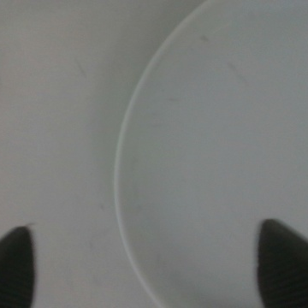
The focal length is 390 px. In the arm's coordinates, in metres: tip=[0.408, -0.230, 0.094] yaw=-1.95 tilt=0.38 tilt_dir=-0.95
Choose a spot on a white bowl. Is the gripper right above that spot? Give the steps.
White bowl: pixel (261, 138)
Going straight down, the gripper lands at: (117, 210)
Offset right in the picture ≈ 0.073 m
Offset up in the picture ≈ 0.029 m
Picture right, in the arm's axes = (cos(yaw), sin(yaw)) = (cos(-1.95), sin(-1.95)) = (-0.370, -0.929)
Picture up, in the arm's axes = (-sin(yaw), cos(yaw)) = (0.929, -0.370)
Move = offset right × picture right + offset up × picture up = 0.073 × (-0.370, -0.929) + 0.029 × (0.929, -0.370) = (0.000, -0.079) m
Goal = tip + move = (0.408, -0.230) + (0.000, -0.079) = (0.408, -0.309) m
Distance to move = √(0.000² + (-0.079)²) = 0.079 m
Lined up (within 0.02 m)? 0.079 ≥ 0.02, so no
